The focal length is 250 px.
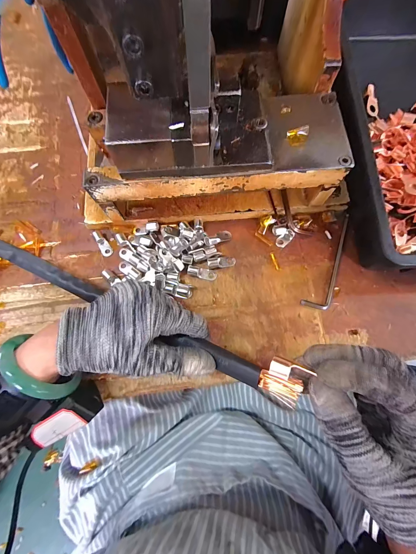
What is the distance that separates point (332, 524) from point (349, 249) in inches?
12.74

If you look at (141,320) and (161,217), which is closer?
(141,320)

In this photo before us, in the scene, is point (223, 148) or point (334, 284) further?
point (334, 284)

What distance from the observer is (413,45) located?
1.252 feet

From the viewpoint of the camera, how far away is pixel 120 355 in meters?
0.188

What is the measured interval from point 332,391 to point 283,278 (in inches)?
5.58

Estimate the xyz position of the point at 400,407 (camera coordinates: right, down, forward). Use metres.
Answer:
(0.103, 0.070, 0.139)

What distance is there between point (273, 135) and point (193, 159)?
83 millimetres

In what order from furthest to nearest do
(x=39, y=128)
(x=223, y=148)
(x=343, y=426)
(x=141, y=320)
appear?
(x=39, y=128)
(x=223, y=148)
(x=141, y=320)
(x=343, y=426)

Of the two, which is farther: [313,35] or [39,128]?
[39,128]

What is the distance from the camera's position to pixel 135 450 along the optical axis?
0.341 meters

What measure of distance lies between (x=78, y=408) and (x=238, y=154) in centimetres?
25.8

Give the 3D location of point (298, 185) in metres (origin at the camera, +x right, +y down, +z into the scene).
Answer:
(0.087, -0.088, 0.242)

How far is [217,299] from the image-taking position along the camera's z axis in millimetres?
278

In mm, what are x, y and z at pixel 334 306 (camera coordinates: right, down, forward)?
(136, 31, 275)

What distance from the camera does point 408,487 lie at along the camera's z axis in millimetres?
145

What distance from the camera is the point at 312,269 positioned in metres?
0.286

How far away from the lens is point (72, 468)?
1.175 feet

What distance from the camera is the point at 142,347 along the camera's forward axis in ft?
0.633

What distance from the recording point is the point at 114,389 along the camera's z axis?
256 millimetres

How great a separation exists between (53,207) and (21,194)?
46 mm

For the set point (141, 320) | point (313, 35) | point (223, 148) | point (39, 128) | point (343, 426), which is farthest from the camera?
point (39, 128)

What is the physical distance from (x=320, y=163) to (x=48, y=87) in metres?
0.391
